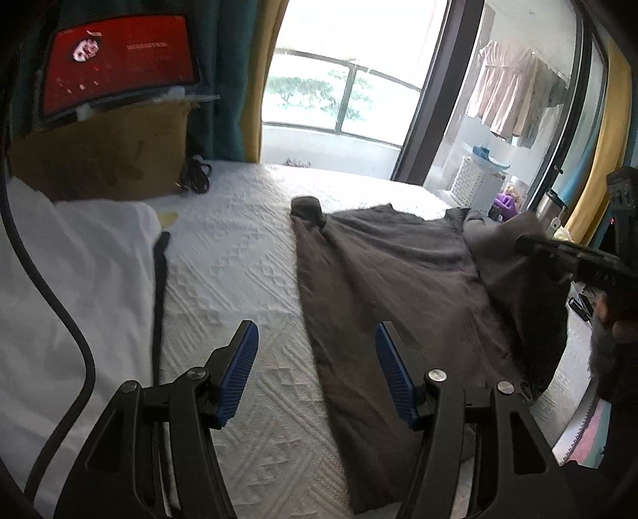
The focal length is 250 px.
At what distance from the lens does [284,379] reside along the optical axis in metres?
0.161

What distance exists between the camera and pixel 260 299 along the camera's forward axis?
0.208m

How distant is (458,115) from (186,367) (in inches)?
99.91

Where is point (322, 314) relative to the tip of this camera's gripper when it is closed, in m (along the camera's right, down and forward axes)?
(0.005, 0.008, 0.078)

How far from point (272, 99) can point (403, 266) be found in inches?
71.38

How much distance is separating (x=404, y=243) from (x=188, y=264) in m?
0.270

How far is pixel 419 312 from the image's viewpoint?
0.212 metres

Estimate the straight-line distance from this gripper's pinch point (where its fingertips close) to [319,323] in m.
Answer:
0.071

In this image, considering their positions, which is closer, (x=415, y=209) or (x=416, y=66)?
(x=415, y=209)

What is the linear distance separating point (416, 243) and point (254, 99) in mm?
334

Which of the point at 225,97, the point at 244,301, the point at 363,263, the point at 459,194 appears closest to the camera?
the point at 244,301

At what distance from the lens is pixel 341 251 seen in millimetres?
260

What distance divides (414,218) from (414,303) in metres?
0.211

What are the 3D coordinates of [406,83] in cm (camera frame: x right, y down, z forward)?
(77.0, -156.0, 159.9)

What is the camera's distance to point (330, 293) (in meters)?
0.228

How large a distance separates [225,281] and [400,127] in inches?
90.89

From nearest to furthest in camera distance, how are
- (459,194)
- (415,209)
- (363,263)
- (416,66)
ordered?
(363,263) < (415,209) < (459,194) < (416,66)

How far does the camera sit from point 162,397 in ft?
0.209

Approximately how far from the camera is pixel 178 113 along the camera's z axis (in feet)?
0.732

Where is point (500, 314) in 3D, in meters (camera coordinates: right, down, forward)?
(0.244, 0.067, 0.256)

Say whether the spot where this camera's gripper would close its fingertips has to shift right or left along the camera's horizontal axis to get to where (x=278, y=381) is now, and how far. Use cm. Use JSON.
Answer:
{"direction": "left", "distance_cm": 2.7}

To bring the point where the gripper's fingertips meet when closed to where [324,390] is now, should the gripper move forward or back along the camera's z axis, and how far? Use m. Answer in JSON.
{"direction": "forward", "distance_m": 0.029}

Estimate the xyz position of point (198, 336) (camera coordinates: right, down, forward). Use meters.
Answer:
(-0.091, 0.055, 0.166)

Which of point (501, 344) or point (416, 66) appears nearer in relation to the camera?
point (501, 344)

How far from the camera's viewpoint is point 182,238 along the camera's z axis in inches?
9.37

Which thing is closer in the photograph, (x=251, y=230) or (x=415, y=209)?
(x=251, y=230)

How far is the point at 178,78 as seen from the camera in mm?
226
